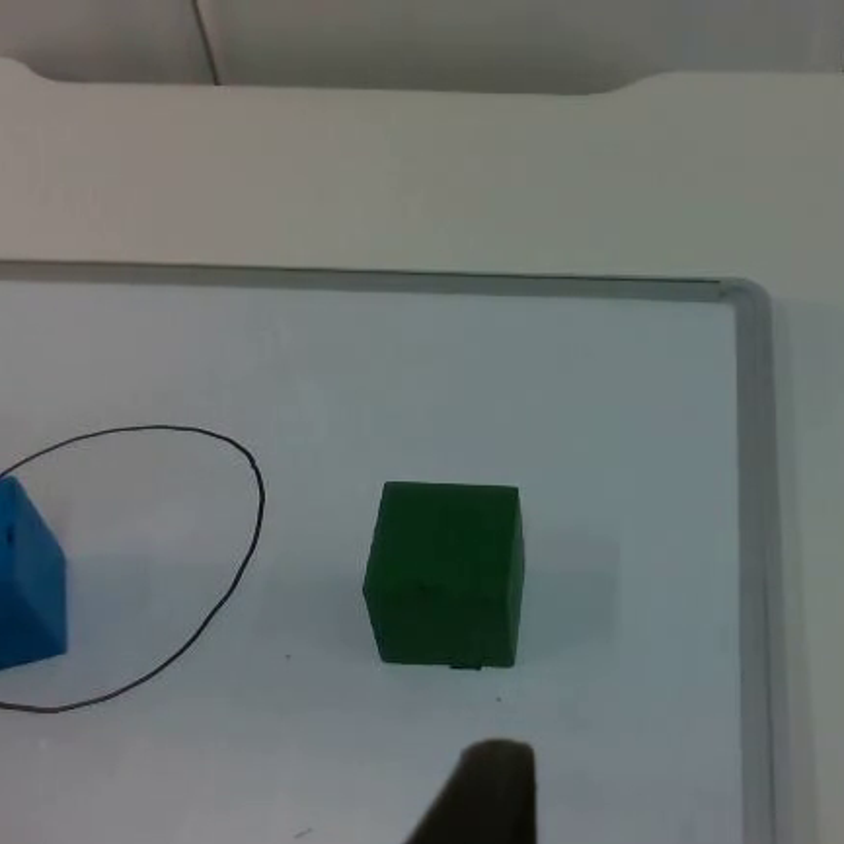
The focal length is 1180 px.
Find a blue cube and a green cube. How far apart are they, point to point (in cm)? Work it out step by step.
Blue cube: pixel (4, 587), depth ≈ 40.9 cm
Green cube: pixel (449, 570), depth ≈ 40.5 cm
Gap across the image ≈ 15.2 cm
Depth gap = 40.9 − 40.5 = 0.4 cm
Distance = √(gap across the image² + depth gap²) = √(15.2² + 0.4²) = 15.2 cm
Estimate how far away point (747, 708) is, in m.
0.42
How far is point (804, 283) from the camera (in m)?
0.58
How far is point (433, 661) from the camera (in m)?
0.44
